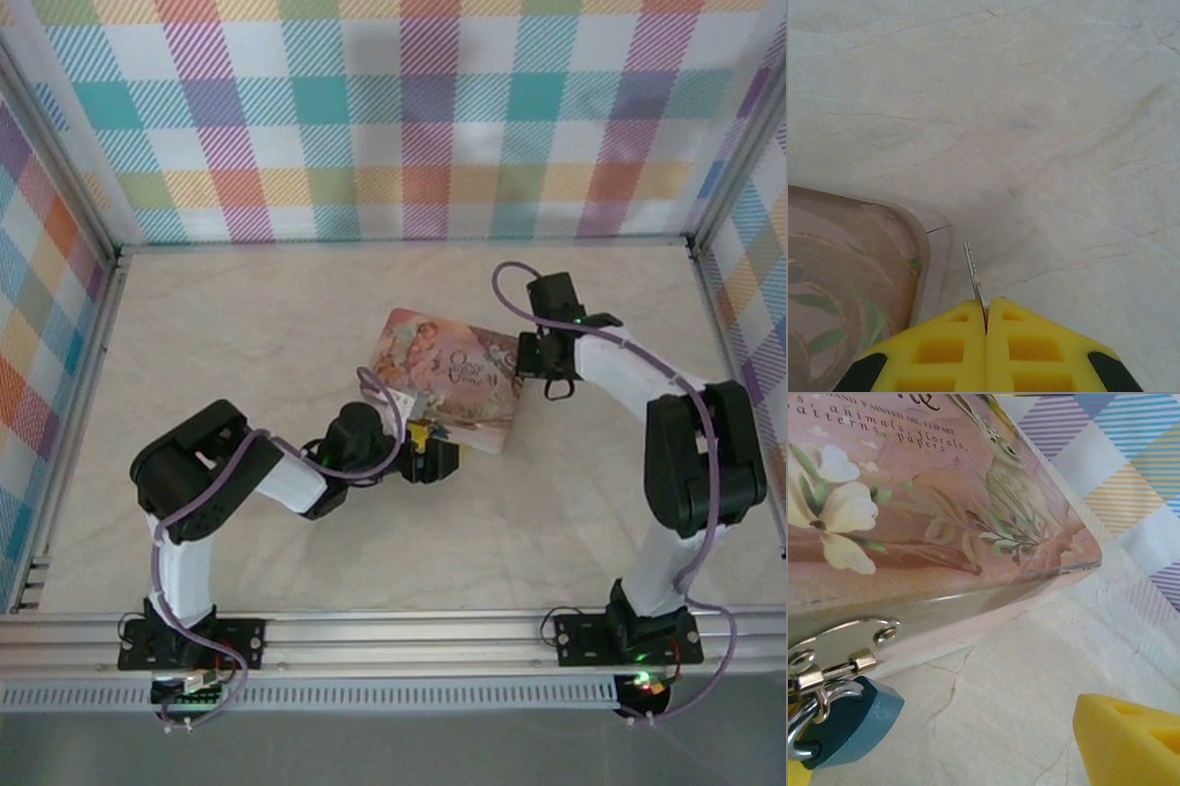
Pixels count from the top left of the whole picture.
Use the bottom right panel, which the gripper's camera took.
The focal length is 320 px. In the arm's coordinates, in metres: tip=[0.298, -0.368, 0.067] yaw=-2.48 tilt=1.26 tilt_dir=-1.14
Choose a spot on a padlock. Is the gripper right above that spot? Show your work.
Padlock: at (847, 726)
Where the gripper would land: (875, 751)
Error right in the picture ≈ -0.026 m
Error up in the picture ≈ -0.008 m (measured parallel to the ground, though from here the point appears above the landing spot)
Picture right, in the arm's axes = (cos(yaw), sin(yaw)) = (cos(-2.48), sin(-2.48)) = (-0.789, -0.614)
Picture up, in the arm's axes = (-sin(yaw), cos(yaw)) = (0.614, -0.789)
Move = error right × picture right + error up × picture up = -0.026 × (-0.789, -0.614) + (-0.008) × (0.614, -0.789) = (0.016, 0.022) m
Goal = tip + move = (0.298, -0.368) + (0.016, 0.022) = (0.314, -0.346) m
Length of the move = √(0.016² + 0.022²) = 0.027 m
Lined up (within 0.02 m)? 0.027 ≥ 0.02, so no
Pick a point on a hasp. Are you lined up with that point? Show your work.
Hasp: at (835, 643)
Where the gripper would land: (875, 751)
Error right in the picture ≈ -0.040 m
Error up in the picture ≈ -0.001 m
Picture right, in the arm's axes = (cos(yaw), sin(yaw)) = (cos(-2.48), sin(-2.48)) = (-0.789, -0.614)
Picture up, in the arm's axes = (-sin(yaw), cos(yaw)) = (0.614, -0.789)
Move = error right × picture right + error up × picture up = -0.040 × (-0.789, -0.614) + (-0.001) × (0.614, -0.789) = (0.031, 0.025) m
Goal = tip + move = (0.298, -0.368) + (0.031, 0.025) = (0.329, -0.343) m
Length of the move = √(0.031² + 0.025²) = 0.040 m
Lined up (within 0.02 m)? 0.040 ≥ 0.02, so no
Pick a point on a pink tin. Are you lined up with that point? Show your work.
Pink tin: at (892, 516)
Where the gripper would land: (875, 751)
Error right in the picture ≈ -0.038 m (measured parallel to the ground, though from here the point appears right of the landing spot)
Error up in the picture ≈ 0.026 m
Picture right, in the arm's axes = (cos(yaw), sin(yaw)) = (cos(-2.48), sin(-2.48)) = (-0.789, -0.614)
Picture up, in the arm's axes = (-sin(yaw), cos(yaw)) = (0.614, -0.789)
Move = error right × picture right + error up × picture up = -0.038 × (-0.789, -0.614) + 0.026 × (0.614, -0.789) = (0.046, 0.003) m
Goal = tip + move = (0.298, -0.368) + (0.046, 0.003) = (0.344, -0.365) m
Length of the move = √(0.046² + 0.003²) = 0.046 m
Lined up (within 0.02 m)? 0.046 ≥ 0.02, so no
